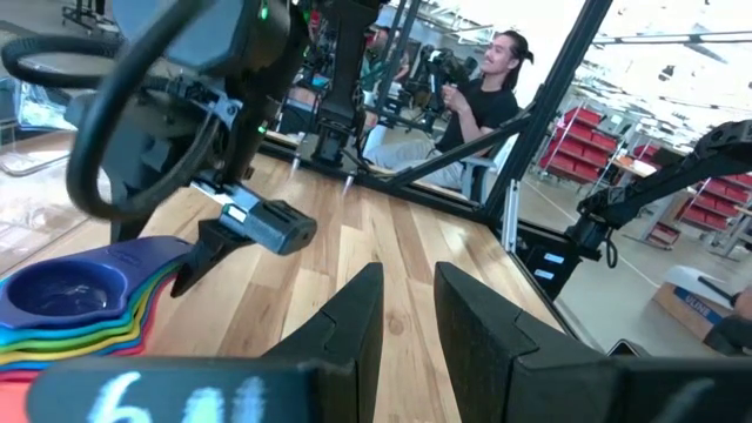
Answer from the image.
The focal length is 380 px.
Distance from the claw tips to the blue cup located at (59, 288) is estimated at 21 centimeters.
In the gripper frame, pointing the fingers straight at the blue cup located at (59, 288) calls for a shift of 19 centimeters left and 5 centimeters down.
